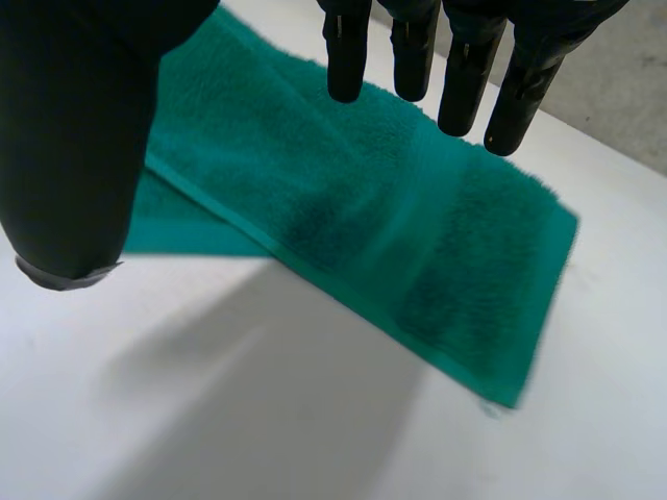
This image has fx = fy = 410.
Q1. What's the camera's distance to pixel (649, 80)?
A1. About 51.7 cm.

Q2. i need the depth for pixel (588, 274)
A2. About 28.7 cm.

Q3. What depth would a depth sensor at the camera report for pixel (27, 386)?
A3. About 13.4 cm.

